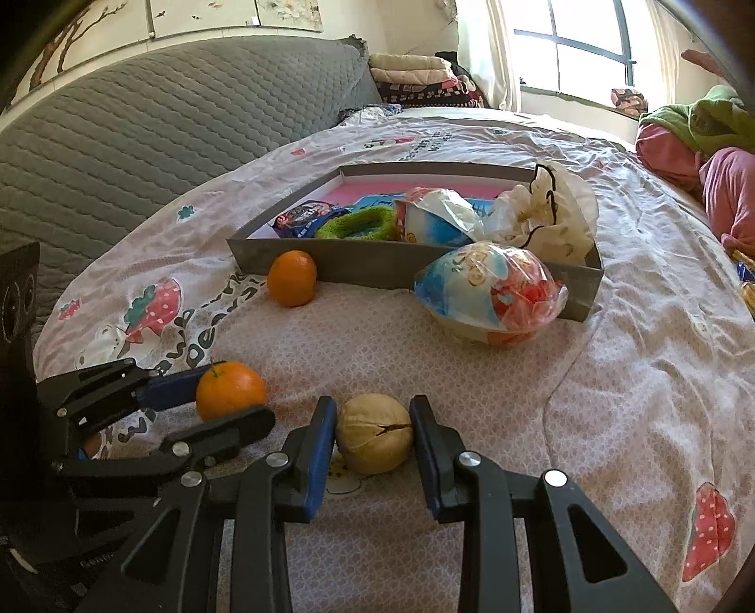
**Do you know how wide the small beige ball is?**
About 1.2 inches.

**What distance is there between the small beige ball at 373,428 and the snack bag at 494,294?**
Around 2.9 inches, point to point.

